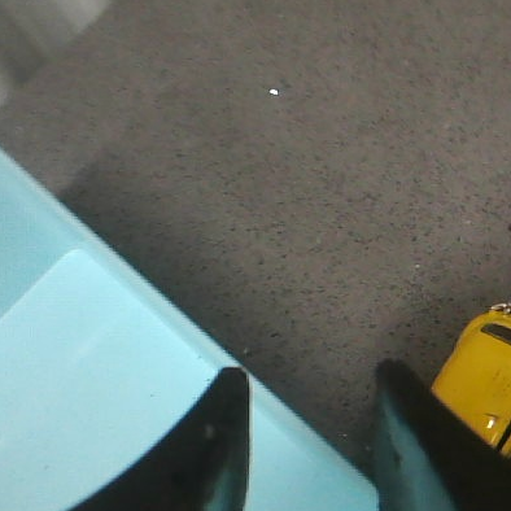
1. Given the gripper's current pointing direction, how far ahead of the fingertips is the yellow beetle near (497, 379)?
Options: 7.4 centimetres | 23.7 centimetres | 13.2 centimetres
13.2 centimetres
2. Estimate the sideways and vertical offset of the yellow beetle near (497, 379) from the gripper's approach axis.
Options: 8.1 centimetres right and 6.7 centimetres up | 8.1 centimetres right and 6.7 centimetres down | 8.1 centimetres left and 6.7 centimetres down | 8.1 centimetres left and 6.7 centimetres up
8.1 centimetres right and 6.7 centimetres down
